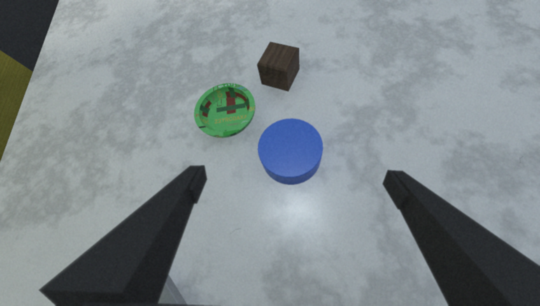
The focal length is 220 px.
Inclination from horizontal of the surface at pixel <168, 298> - 0 degrees
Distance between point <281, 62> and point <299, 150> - 8 cm
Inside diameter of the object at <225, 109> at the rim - 5 cm
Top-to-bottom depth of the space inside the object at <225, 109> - 1 cm
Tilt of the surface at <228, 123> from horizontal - 0 degrees
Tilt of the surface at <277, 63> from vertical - 89 degrees
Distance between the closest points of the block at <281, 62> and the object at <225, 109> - 2 cm
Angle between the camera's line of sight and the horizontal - 66 degrees
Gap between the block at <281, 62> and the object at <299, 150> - 4 cm
